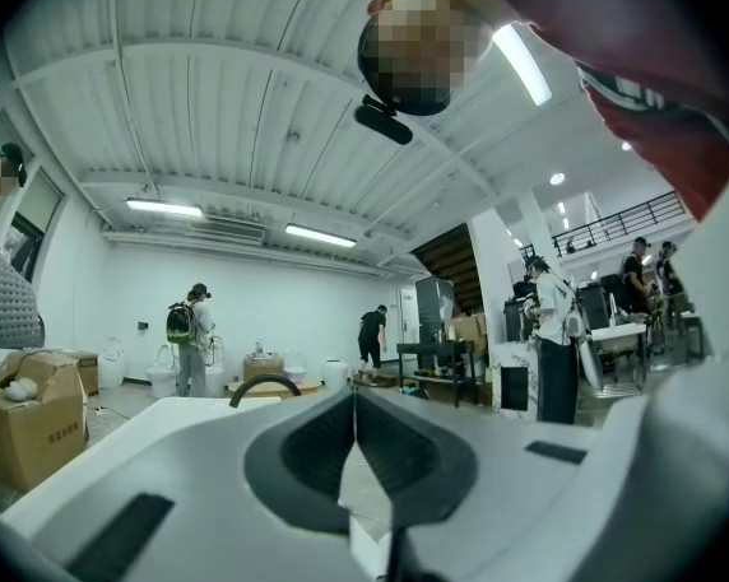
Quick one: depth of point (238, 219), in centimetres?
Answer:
244.6
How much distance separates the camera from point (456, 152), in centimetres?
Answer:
165.9
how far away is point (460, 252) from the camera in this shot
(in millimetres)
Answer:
3448
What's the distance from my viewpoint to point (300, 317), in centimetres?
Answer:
362.9
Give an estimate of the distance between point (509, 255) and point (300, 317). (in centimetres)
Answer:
440.0
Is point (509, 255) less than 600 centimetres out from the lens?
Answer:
yes
